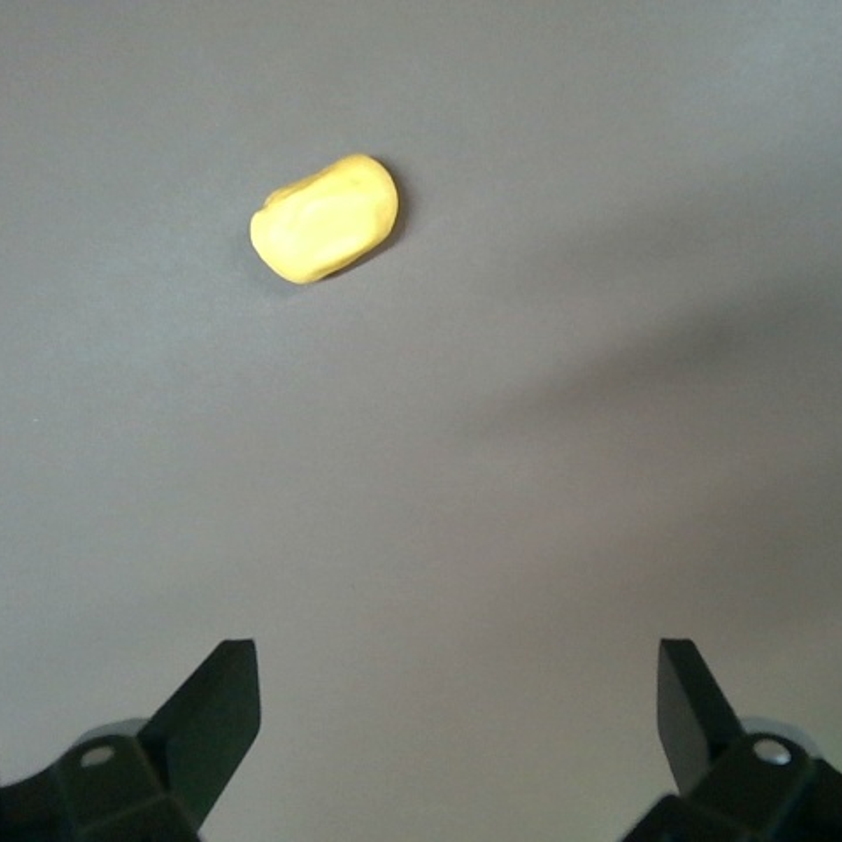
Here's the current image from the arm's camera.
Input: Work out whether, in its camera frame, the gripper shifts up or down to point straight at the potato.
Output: Up
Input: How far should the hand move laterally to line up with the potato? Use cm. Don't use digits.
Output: Ten centimetres to the left
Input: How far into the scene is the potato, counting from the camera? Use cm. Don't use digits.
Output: Forty-one centimetres
